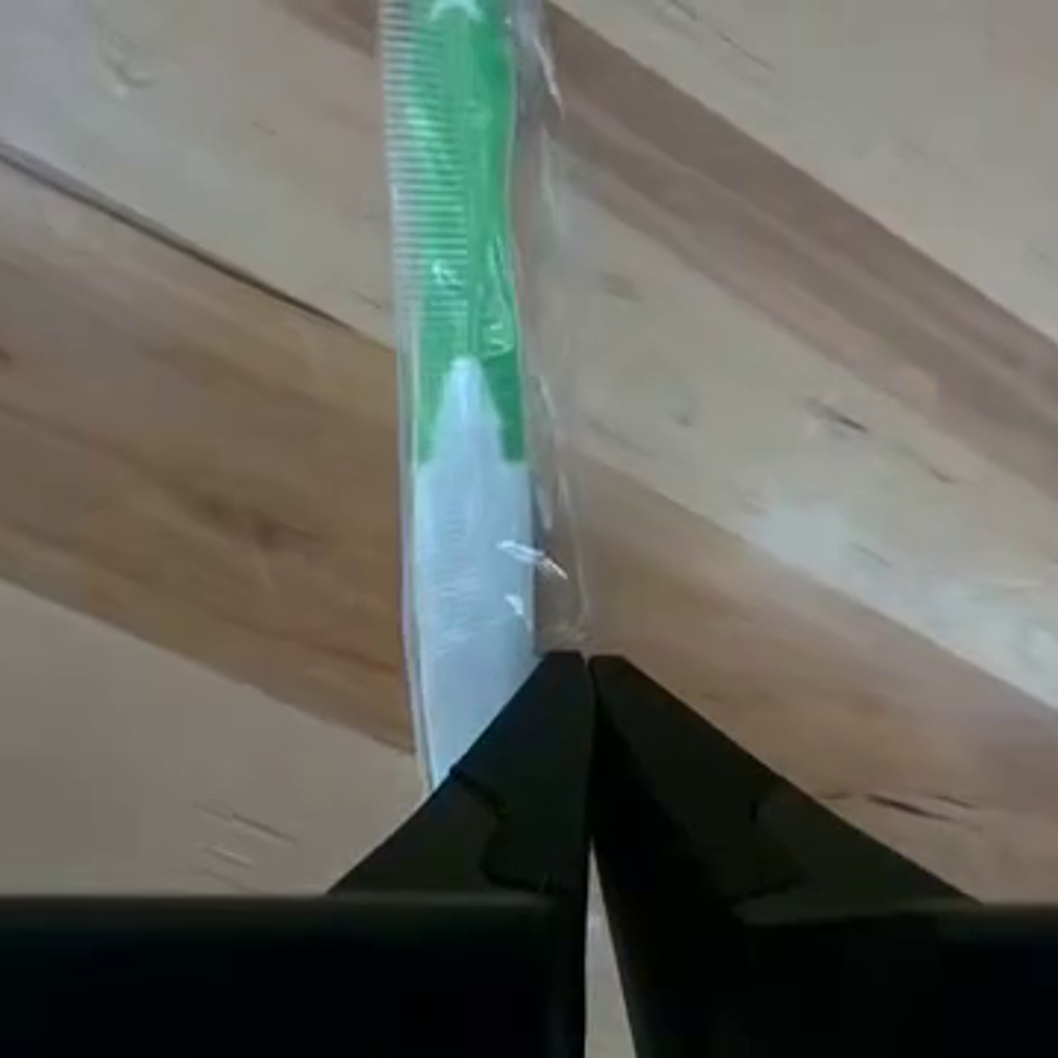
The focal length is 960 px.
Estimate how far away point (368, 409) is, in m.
0.118
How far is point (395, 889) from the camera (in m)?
0.057
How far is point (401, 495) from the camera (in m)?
0.120
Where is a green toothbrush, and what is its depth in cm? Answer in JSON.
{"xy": [451, 72], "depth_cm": 11.2}
